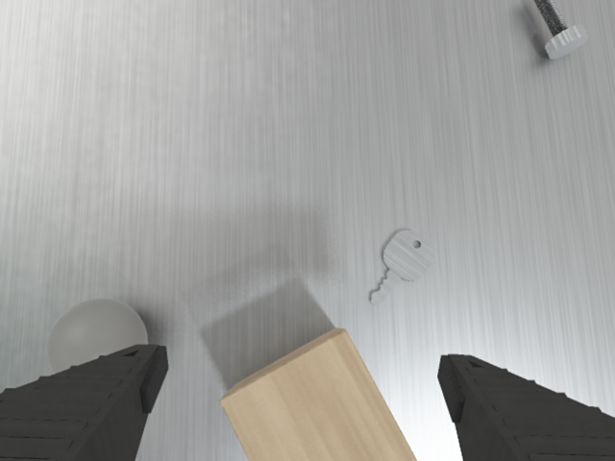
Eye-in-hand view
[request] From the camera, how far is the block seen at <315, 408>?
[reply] Approx. 174 millimeters
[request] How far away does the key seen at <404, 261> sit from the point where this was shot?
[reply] Approx. 234 millimeters
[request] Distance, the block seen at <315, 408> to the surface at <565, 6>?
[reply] Approx. 250 millimeters
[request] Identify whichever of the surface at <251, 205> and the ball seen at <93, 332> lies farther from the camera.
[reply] The surface at <251, 205>
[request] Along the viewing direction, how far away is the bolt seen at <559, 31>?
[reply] Approx. 249 millimeters
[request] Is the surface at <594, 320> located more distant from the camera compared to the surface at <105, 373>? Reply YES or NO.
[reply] YES
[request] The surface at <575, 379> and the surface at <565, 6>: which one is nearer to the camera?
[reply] The surface at <575, 379>
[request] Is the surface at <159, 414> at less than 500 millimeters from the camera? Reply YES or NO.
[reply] YES
